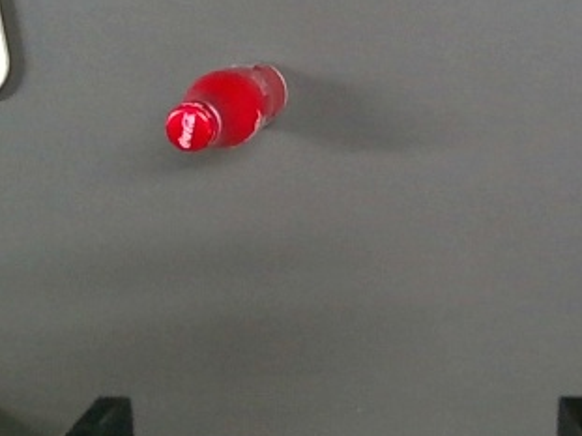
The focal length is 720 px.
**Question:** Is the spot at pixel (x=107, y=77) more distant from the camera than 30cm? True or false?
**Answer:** true

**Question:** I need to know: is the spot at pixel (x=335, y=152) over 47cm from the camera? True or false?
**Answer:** true

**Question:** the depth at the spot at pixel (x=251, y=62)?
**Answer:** 58.5cm or so.

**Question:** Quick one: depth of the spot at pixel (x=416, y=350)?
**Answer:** 63.8cm, roughly.

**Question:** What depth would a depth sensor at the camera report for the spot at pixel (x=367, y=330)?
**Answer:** About 63.7cm.

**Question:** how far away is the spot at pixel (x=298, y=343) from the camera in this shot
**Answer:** Depth: 64.9cm.

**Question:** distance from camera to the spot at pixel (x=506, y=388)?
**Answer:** Its depth is about 63.8cm.

